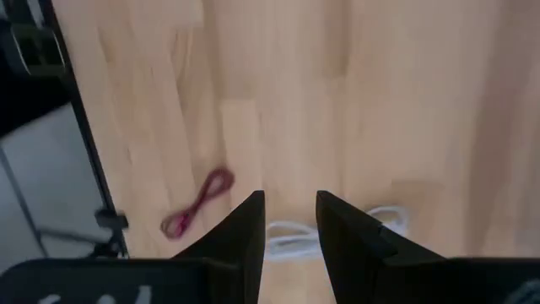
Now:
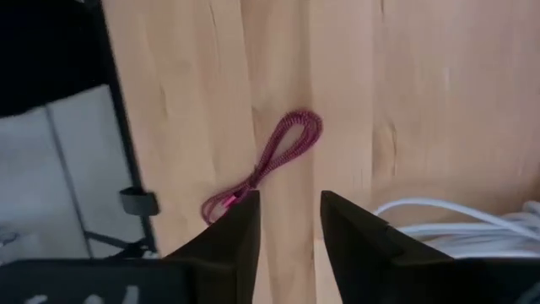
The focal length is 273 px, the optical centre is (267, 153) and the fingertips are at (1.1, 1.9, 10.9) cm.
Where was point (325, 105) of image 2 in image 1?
[235, 167]
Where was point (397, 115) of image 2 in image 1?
[275, 175]
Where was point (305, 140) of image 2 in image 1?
[225, 186]
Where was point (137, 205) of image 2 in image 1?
[111, 223]
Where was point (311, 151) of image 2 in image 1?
[229, 192]
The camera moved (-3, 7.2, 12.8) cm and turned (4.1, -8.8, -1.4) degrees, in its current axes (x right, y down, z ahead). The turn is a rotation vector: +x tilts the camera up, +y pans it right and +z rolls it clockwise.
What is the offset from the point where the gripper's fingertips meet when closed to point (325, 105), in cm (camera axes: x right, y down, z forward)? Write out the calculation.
In image 1: (235, 167)
Lens distortion: small
Without the rotation = (235, 167) rotated by (-4.1, 8.8, 1.4) degrees = (276, 186)
Parallax in y = 186 - 105 = 81 px
Pixels from centre = 186 - 153 = 33 px
Depth = (focal length * move down - pixels from centre * move ahead) / parallax = (273 * 7.2 - 33 * 12.8) / 81 = (1965.6 - 422.4) / 81 = 1543.2 / 81 = 19.1 cm
Right of the camera = (x - centre x) * depth / focal length = (325 - 267) * 19.1 / 273 = 4.1 cm
Down from the camera = (y - centre y) * depth / focal length = (105 - 153) * 19.1 / 273 = -3.4 cm
From the fingertips = (right, down, depth) - fingertips = (4.1, -3.4, 19.1) - (1.1, 1.9, 10.9) = (3.0, -5.3, 8.2) cm
If I closed now, would that point be between the fingertips? no
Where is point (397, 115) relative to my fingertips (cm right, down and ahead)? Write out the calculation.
In image 1: (275, 175)
Lens distortion: small
Without the rotation = (275, 175) rotated by (-4.1, 8.8, 1.4) degrees = (317, 196)
Parallax in y = 196 - 115 = 81 px
Pixels from centre = 196 - 153 = 43 px
Depth = (focal length * move down - pixels from centre * move ahead) / parallax = (273 * 7.2 - 43 * 12.8) / 81 = (1965.6 - 550.4) / 81 = 1415.2 / 81 = 17.5 cm
Right of the camera = (x - centre x) * depth / focal length = (397 - 267) * 17.5 / 273 = 8.3 cm
Down from the camera = (y - centre y) * depth / focal length = (115 - 153) * 17.5 / 273 = -2.4 cm
From the fingertips = (right, down, depth) - fingertips = (8.3, -2.4, 17.5) - (1.1, 1.9, 10.9) = (7.2, -4.3, 6.6) cm
If I closed now, would that point be between the fingertips? no
